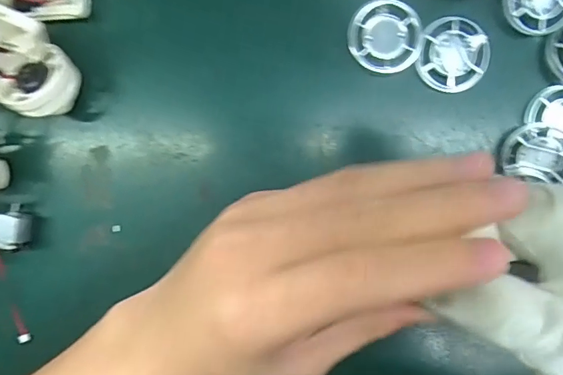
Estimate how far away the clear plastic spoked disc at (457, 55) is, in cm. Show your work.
Edge pixels: (452, 16), (452, 93)
Actual span ≈ 4.3 cm
Span in the image = 93 - 16 = 77 px
Focal length ≈ 430 px
Distance from the camera = focal length * actual span / span in the image = 430 * 4.3 / 77 = 24.0 cm
